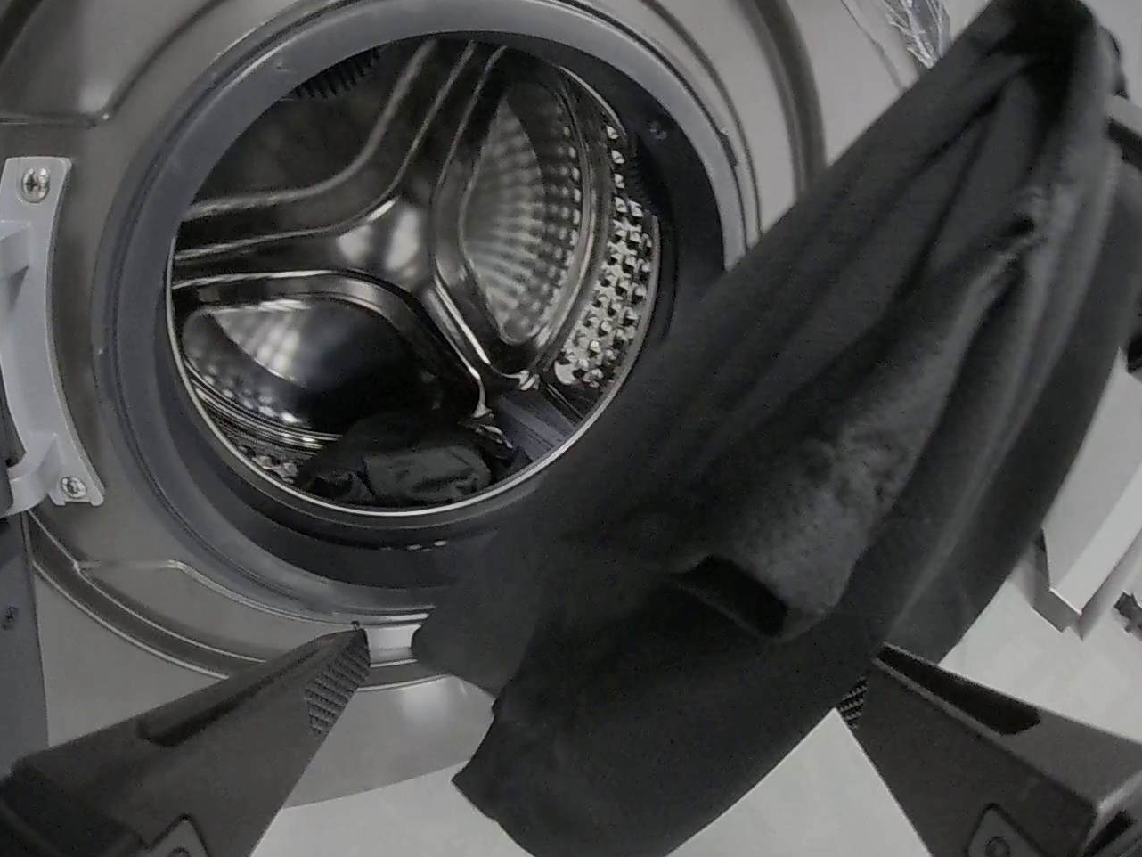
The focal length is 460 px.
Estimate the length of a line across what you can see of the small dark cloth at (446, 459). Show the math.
Actual size: about 18.8 cm
Endpoints: (311, 459), (522, 459)
Size in the image = 522 - 311 = 211 px
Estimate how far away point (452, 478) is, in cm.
35.0
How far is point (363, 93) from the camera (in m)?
0.341
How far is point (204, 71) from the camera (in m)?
0.095
